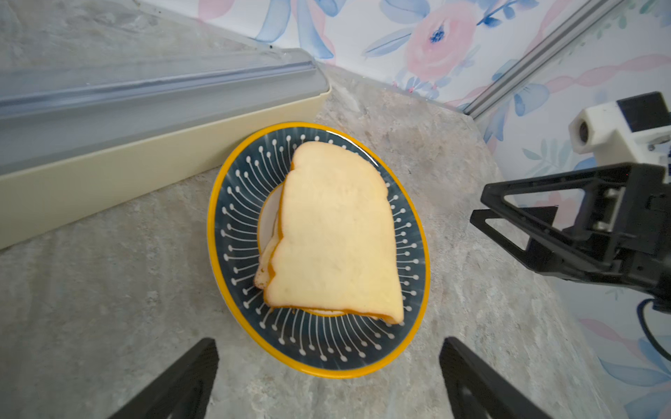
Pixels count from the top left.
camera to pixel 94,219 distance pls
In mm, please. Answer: It's 152 millimeters away.
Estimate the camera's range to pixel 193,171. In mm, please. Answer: 187 millimeters, roughly.
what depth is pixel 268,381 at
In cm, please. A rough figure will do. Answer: It's roughly 16 centimeters from the lens.
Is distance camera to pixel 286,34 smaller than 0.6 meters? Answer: Yes.
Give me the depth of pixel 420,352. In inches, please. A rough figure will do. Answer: Estimated at 9 inches.
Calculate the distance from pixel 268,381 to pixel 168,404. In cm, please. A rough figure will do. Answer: Best guess: 11 centimeters.
